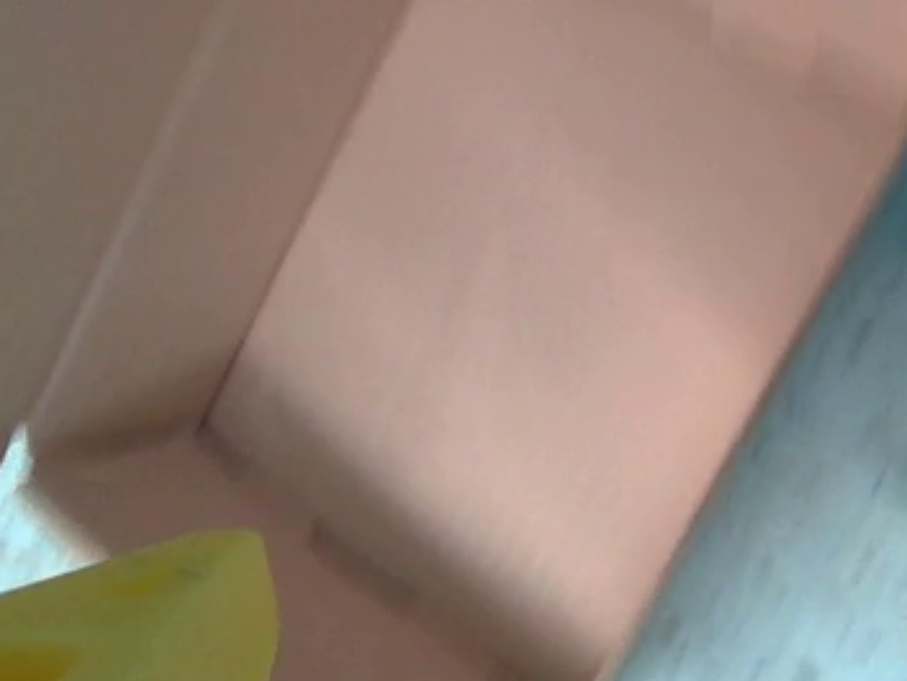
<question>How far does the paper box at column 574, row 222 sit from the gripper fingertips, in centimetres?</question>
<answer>9.6</answer>
